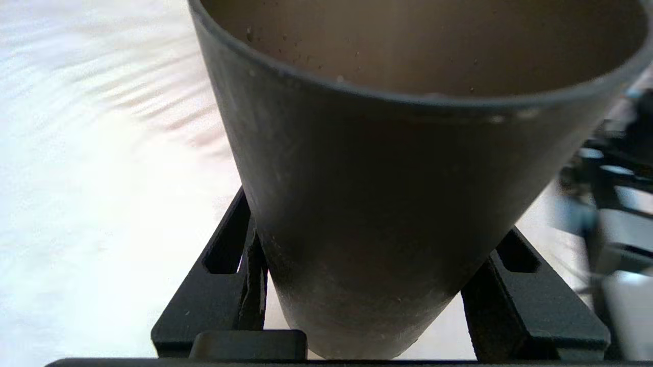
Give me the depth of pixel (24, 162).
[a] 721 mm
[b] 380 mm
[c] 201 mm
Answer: [c] 201 mm
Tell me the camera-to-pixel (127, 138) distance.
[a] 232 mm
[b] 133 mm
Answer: [a] 232 mm
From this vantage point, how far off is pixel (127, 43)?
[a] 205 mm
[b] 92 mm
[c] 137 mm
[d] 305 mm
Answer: [d] 305 mm
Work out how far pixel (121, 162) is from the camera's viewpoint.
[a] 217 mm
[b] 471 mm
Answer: [a] 217 mm
